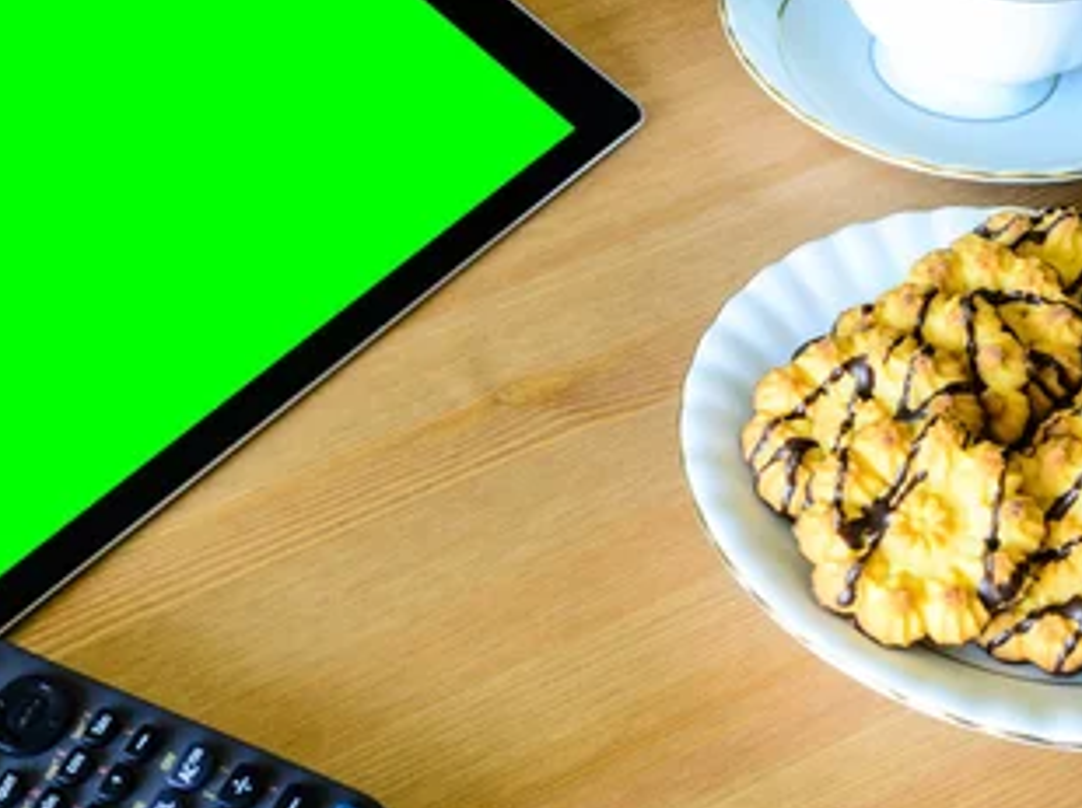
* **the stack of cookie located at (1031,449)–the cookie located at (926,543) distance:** 4.3 centimeters
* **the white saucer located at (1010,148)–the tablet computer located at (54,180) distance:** 27.2 centimeters
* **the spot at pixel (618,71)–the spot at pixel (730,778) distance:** 24.3 centimeters
